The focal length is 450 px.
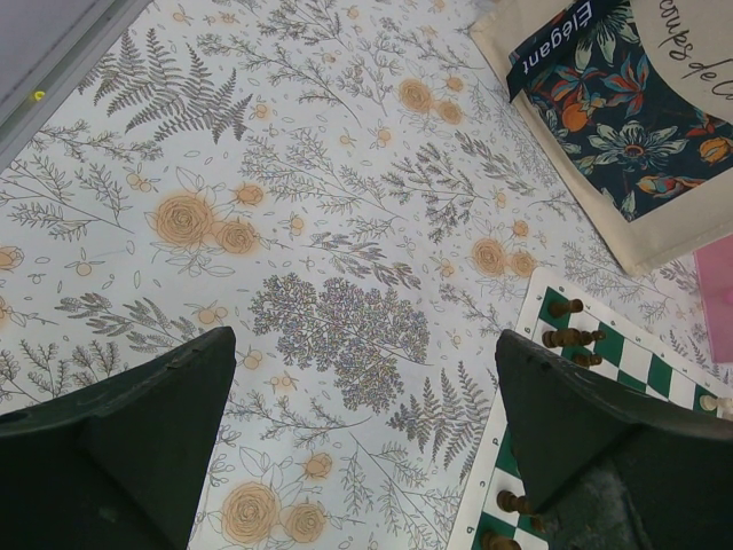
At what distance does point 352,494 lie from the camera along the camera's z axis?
33.8 cm

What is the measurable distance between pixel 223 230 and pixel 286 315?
84mm

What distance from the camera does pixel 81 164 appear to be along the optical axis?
32.8cm

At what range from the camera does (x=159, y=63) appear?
369 mm

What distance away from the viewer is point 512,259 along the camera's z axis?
1.476ft

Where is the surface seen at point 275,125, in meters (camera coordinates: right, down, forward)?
(-0.082, -0.136, 0.394)

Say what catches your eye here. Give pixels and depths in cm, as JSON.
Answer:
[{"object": "bench", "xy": [344, 149], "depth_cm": 41.2}]

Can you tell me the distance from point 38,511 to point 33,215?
1.037 ft

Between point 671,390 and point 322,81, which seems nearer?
point 322,81

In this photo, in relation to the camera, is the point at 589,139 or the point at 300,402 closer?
the point at 300,402

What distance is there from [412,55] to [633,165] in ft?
0.83

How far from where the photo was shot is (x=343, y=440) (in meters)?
0.35

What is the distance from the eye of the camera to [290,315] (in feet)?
1.17

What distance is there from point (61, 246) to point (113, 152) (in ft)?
0.27

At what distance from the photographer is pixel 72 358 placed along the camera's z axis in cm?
29.6

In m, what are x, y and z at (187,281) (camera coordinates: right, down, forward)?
(-0.136, 0.002, 0.334)

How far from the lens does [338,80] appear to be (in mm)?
430

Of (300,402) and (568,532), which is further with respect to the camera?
(300,402)
